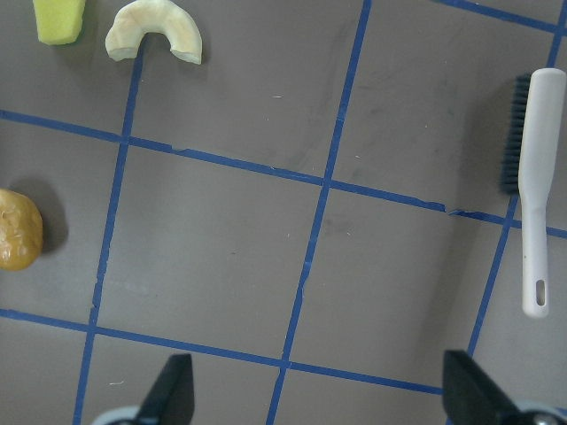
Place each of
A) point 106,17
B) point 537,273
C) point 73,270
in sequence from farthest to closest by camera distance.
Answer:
1. point 73,270
2. point 106,17
3. point 537,273

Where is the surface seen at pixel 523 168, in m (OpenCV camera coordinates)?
(0.266, -0.051, 0.458)

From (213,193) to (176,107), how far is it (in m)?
0.109

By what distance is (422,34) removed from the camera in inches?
19.01

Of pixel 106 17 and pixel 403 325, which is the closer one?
pixel 106 17

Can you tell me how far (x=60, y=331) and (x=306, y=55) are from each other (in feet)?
1.474

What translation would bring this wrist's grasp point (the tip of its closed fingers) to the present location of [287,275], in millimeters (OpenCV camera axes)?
(-9, 20, 353)

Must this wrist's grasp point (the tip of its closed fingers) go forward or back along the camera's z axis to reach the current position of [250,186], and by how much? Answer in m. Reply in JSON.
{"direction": "forward", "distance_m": 0.336}

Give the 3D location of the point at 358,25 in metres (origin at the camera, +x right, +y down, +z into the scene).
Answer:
(0.086, -0.220, 0.478)

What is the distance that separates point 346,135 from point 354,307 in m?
0.217

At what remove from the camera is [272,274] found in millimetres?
512

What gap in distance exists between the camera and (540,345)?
1.783ft

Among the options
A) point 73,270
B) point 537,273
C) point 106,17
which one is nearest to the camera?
point 537,273

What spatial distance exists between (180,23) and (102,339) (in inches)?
15.23

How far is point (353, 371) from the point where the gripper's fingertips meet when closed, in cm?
40.9

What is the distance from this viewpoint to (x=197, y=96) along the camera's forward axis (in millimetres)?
481

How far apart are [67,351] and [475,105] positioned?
23.04 inches

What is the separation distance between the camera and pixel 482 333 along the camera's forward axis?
21.14 inches

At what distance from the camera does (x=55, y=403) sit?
0.519m

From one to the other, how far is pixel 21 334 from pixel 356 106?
1.626 feet

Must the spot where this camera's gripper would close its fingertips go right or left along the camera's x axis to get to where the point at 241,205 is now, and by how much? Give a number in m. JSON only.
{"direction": "left", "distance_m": 0.065}

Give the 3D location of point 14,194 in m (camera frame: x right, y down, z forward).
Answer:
(-0.298, -0.022, 0.452)

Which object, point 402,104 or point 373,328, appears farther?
point 373,328

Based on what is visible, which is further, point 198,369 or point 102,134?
point 198,369

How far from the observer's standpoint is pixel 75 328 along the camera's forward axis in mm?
509

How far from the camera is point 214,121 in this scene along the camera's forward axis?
485mm

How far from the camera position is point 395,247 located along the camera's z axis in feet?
1.692
